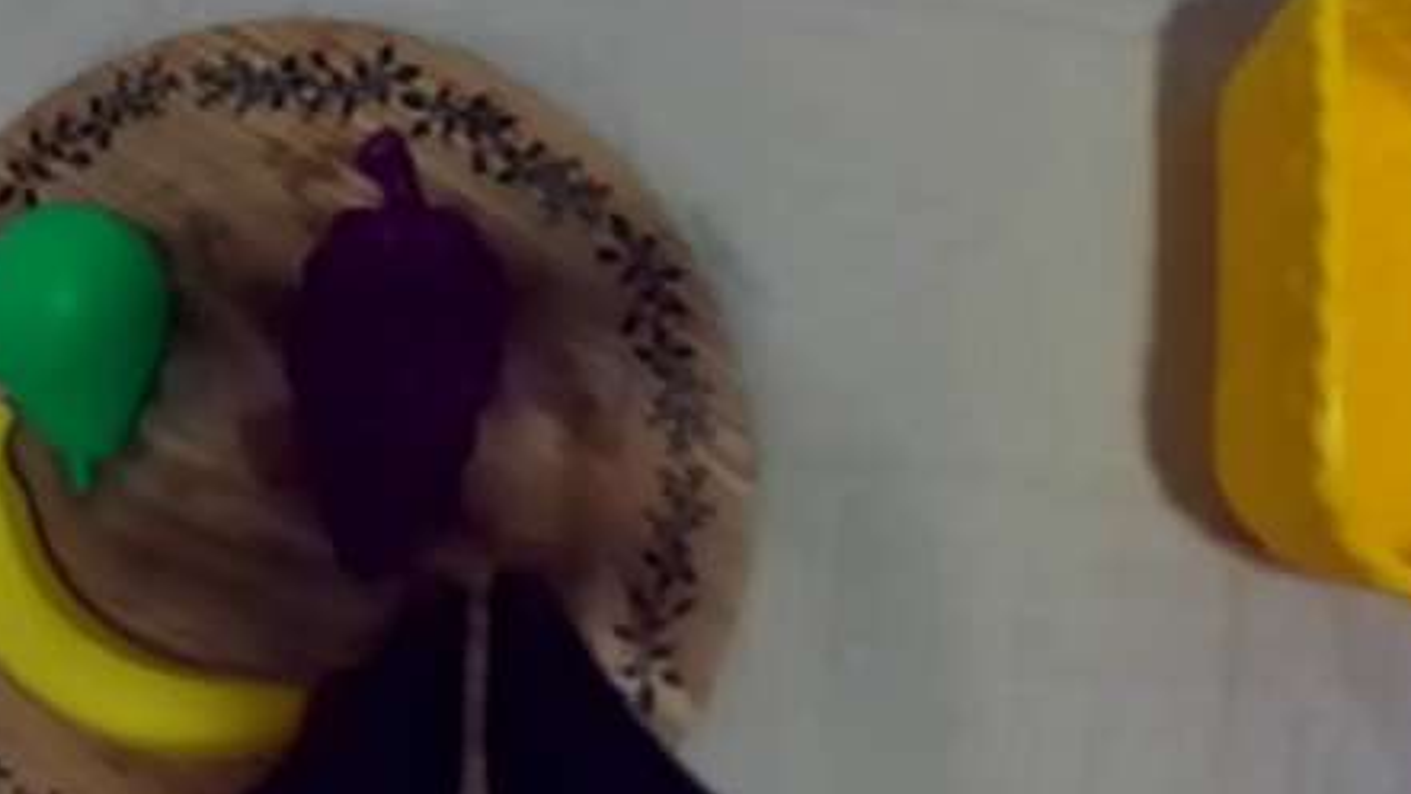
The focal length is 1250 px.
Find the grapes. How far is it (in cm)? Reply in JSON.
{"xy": [398, 369], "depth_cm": 34.5}
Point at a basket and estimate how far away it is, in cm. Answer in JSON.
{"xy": [1380, 305], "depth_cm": 38.9}
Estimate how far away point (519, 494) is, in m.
0.384
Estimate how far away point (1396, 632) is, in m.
0.375
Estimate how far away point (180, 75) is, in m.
0.401
